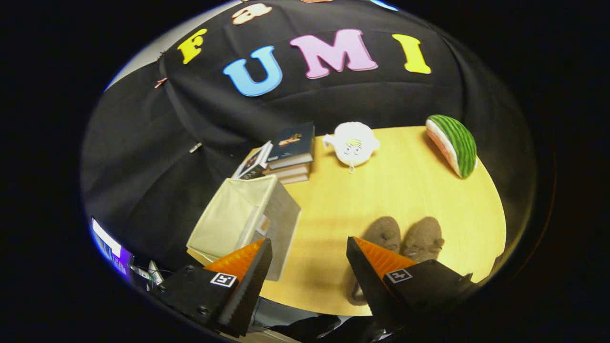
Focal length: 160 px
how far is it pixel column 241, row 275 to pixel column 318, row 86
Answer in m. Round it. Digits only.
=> 0.84
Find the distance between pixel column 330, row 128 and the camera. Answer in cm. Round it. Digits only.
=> 83
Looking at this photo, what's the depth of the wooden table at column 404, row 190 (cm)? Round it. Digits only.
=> 38
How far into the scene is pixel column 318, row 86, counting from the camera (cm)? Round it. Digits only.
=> 66
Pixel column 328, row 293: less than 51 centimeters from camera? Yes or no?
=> Yes.
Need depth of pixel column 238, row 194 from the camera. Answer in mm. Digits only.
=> 466
